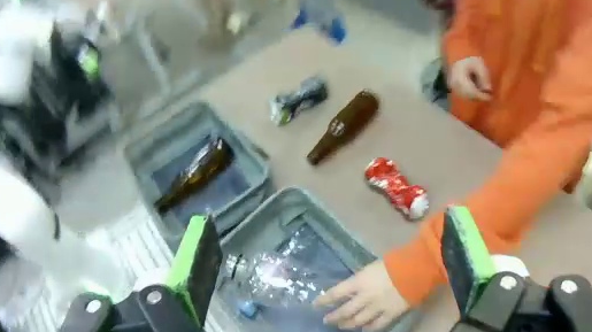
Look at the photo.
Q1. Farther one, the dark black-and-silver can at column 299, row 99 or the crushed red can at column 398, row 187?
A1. dark black-and-silver can

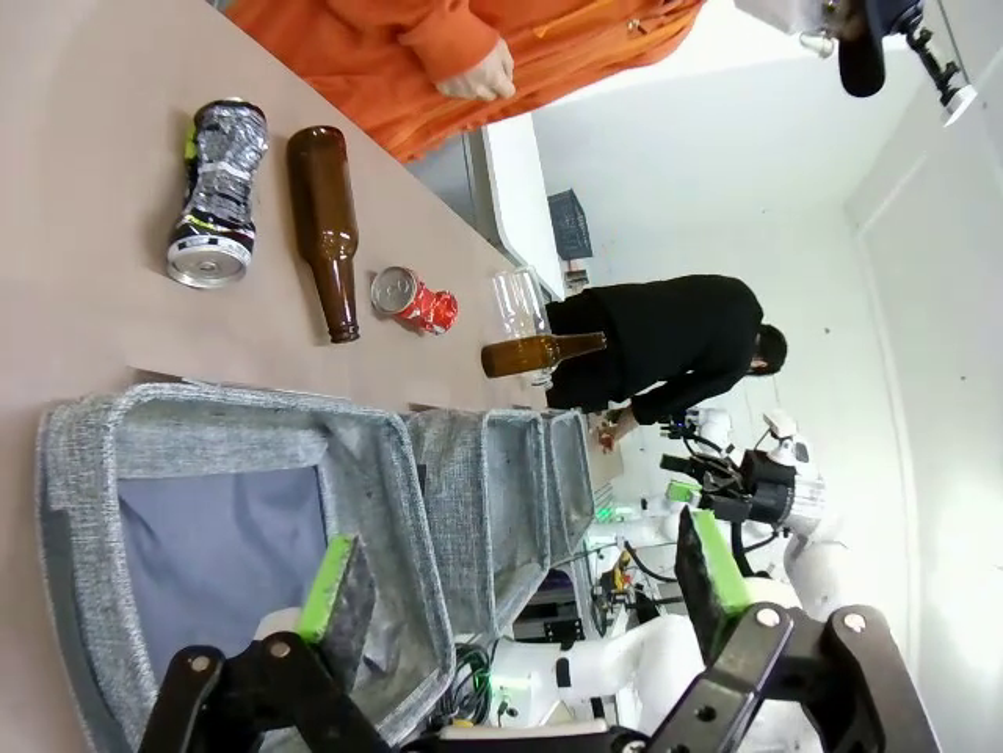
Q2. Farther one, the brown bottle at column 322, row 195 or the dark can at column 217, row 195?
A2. brown bottle

